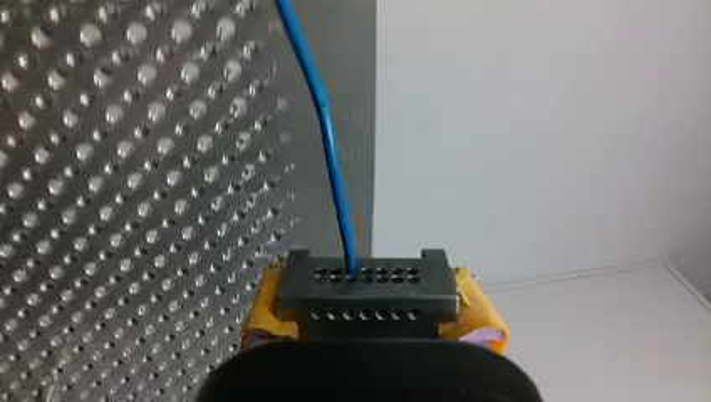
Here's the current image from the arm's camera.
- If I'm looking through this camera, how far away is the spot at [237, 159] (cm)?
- The spot at [237, 159] sits about 27.8 centimetres away.
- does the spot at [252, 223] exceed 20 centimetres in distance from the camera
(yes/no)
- yes
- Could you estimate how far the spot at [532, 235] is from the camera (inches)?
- It's about 51.0 inches away.
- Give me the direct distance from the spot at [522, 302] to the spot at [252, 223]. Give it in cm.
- roughly 113.0 centimetres
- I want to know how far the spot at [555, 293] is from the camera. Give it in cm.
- 132.7 centimetres or so.
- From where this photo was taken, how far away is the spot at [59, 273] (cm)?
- I'd estimate 30.3 centimetres.
